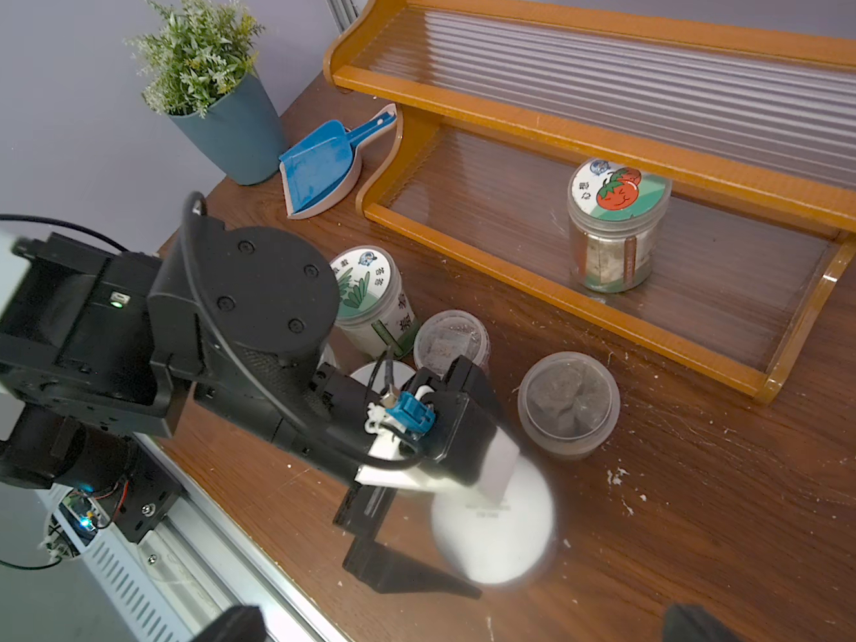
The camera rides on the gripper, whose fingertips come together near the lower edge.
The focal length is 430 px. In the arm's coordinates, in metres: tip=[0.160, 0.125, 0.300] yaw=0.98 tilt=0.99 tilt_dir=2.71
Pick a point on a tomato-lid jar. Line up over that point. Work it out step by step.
Tomato-lid jar: pixel (616, 231)
Spot straight below the gripper: (517, 637)
Offset right in the picture ~ 0.110 m
Offset up in the picture ~ 0.276 m
Picture right, in the arm's axes = (cos(yaw), sin(yaw)) = (cos(0.98), sin(0.98)) = (0.557, 0.830)
Picture up, in the arm's axes = (-sin(yaw), cos(yaw)) = (-0.830, 0.557)
Move = offset right * picture right + offset up * picture up = 0.110 * (0.557, 0.830) + 0.276 * (-0.830, 0.557) = (-0.168, 0.245) m
Goal = tip + move = (0.160, 0.125) + (-0.168, 0.245) = (-0.008, 0.370) m
Distance to move = sqrt((-0.168)**2 + 0.245**2) = 0.297 m
Lined up already (within 0.02 m)? 0.297 >= 0.02, so no
